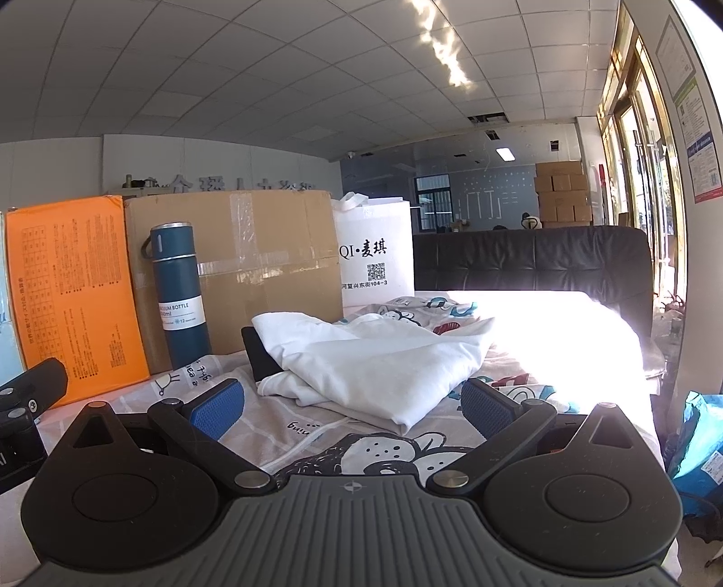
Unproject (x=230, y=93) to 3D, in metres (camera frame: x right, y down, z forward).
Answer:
(-1.211, -2.107, 2.809)

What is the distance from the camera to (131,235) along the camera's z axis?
0.418 m

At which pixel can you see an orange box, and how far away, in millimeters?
(72,297), 351 millimeters

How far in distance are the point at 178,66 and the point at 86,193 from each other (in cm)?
181.8

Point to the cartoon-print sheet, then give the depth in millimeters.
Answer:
[316,433], 268 millimeters

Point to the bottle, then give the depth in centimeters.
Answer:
(179, 294), 41.0 centimeters

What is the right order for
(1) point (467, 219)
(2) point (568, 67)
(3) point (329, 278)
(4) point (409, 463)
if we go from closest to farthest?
(4) point (409, 463) < (3) point (329, 278) < (2) point (568, 67) < (1) point (467, 219)

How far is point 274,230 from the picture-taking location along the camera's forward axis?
0.589 m

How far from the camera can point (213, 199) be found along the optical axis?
0.506m

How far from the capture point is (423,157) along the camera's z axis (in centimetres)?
545.6

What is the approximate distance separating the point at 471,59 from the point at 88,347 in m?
3.520

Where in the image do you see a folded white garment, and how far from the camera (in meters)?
(384, 361), 0.335 meters

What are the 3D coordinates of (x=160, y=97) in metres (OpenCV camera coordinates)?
(-1.850, -1.988, 2.465)

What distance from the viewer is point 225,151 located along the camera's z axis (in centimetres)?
415.0

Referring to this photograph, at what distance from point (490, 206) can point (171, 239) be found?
577.0cm

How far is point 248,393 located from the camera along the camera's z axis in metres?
0.343

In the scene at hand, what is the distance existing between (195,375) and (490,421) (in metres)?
0.383

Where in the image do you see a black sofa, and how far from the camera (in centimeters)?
(533, 257), 148.3 centimeters

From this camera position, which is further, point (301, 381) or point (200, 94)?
point (200, 94)

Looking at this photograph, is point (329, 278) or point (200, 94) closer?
point (329, 278)

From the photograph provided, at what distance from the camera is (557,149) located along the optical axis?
435.6 cm

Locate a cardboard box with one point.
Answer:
[253,262]

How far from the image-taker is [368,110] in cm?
377.6
